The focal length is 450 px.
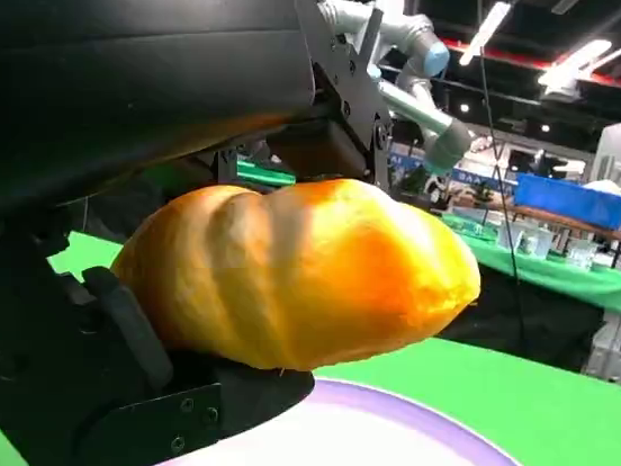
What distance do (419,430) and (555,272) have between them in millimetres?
716

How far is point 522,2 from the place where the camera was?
4509mm

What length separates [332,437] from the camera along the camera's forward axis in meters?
0.248

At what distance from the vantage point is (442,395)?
0.355 metres

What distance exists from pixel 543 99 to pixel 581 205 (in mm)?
5106

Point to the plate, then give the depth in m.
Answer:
[408, 457], 0.244 m

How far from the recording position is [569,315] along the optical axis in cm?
85.3

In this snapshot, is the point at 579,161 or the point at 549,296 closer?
the point at 549,296

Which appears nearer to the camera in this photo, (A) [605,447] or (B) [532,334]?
(A) [605,447]

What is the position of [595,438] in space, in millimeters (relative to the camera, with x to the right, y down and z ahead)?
(223, 162, 336)

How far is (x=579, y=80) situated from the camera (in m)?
5.070

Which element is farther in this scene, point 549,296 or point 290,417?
point 549,296

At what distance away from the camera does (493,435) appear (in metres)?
0.307

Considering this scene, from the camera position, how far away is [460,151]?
1526 millimetres

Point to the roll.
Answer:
(295,271)

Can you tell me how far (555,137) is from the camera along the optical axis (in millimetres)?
5227

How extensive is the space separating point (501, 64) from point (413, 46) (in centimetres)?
437.7

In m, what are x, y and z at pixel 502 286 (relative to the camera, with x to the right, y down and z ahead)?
(0.386, 0.108, 0.878)

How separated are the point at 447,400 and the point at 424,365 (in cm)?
6.5
